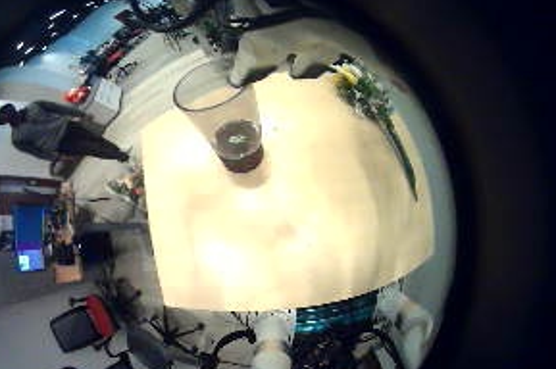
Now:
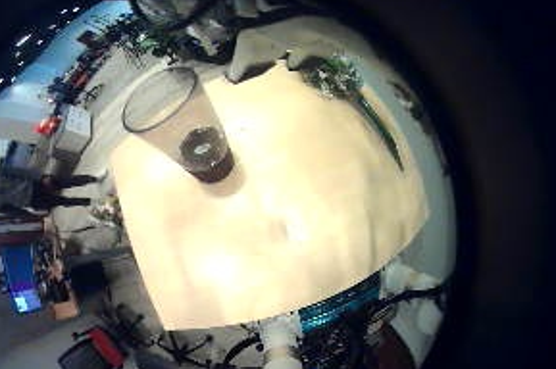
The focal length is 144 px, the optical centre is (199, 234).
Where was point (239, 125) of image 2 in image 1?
[272, 125]
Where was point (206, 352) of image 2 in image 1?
[195, 339]
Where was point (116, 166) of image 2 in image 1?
[144, 142]
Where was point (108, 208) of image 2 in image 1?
[127, 183]
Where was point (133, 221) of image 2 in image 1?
[154, 197]
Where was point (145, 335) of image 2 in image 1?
[139, 312]
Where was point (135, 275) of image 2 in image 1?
[141, 252]
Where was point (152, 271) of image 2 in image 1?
[164, 248]
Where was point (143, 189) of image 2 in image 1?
[169, 168]
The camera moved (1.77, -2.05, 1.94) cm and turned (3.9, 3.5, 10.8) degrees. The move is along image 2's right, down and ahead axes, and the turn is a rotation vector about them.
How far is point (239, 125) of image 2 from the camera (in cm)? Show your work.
Same point in image 1: (272, 125)
Lens distortion: too large to triangulate
Estimated depth ~ 33.2 cm
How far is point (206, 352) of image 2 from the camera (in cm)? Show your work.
Same point in image 1: (195, 339)
Lens distortion: too large to triangulate
Estimated depth ~ 127.3 cm
